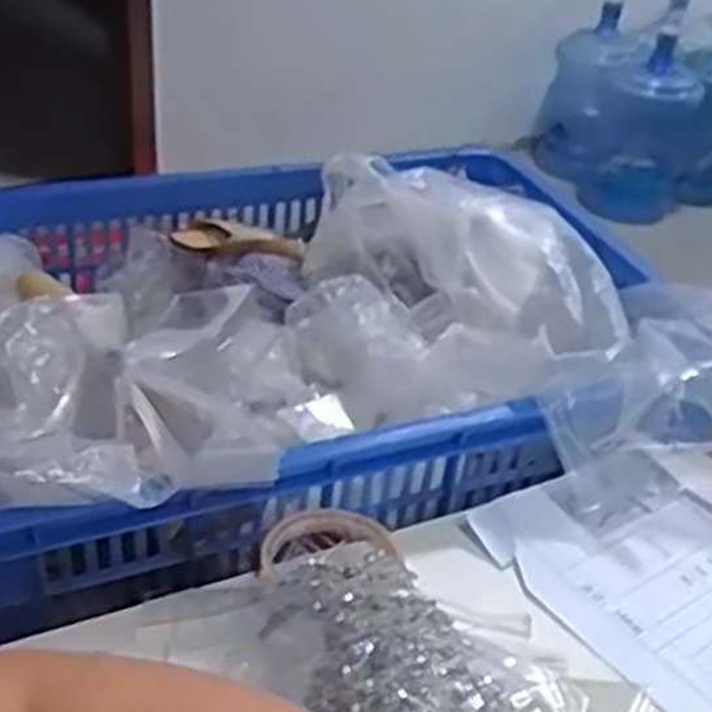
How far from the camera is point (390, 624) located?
50.8cm

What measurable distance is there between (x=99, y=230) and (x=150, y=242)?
5.0 centimetres

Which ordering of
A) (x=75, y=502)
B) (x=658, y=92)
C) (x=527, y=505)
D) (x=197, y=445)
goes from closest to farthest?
(x=75, y=502) → (x=197, y=445) → (x=527, y=505) → (x=658, y=92)

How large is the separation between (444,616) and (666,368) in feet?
0.953

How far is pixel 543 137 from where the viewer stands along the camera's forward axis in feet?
9.363

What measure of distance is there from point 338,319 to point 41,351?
0.824 feet

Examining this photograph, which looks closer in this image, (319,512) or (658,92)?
(319,512)

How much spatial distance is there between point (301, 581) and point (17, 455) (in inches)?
6.47

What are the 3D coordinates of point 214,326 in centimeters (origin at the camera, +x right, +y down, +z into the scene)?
(-10.6, -2.2, 79.0)

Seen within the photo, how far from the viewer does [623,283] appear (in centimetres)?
89.5

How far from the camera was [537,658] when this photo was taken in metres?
0.583

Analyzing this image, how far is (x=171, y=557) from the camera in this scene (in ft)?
2.188

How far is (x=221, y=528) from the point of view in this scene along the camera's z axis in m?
0.672

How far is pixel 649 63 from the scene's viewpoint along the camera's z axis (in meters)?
2.586

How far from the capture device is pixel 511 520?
0.697m

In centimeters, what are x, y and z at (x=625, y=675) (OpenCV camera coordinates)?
(15.8, 18.7, 59.8)

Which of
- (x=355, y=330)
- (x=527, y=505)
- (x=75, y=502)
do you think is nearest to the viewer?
(x=75, y=502)

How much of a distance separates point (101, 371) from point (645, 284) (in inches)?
17.98

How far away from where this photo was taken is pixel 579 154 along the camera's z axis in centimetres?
283.4

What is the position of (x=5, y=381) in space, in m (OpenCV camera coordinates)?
(-0.227, 0.017, 0.677)

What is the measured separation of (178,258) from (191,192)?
59mm

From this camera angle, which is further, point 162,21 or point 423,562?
point 162,21

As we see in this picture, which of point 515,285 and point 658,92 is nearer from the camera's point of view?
point 515,285
